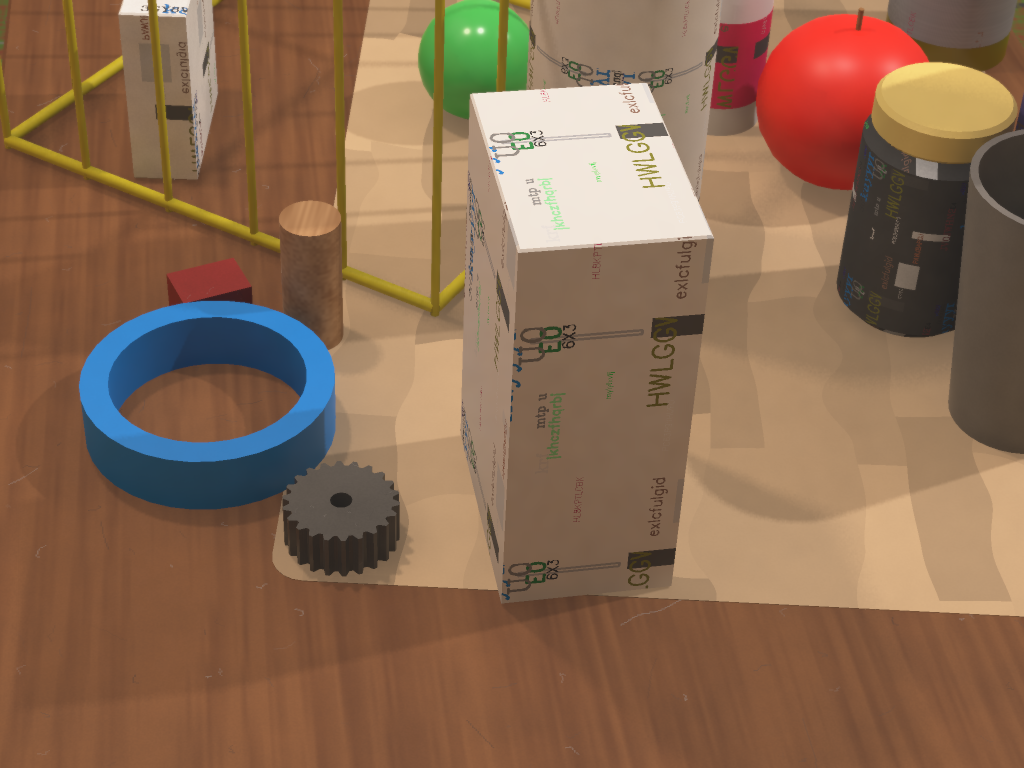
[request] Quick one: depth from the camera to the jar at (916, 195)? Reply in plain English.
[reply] The range from the camera to the jar at (916, 195) is 81.2 centimetres.
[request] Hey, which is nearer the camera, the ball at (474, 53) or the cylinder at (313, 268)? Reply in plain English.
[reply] Measured from the camera, the closer of the ball at (474, 53) and the cylinder at (313, 268) is the cylinder.
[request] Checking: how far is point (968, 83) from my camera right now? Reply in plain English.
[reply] The depth of point (968, 83) is 82.3 centimetres.
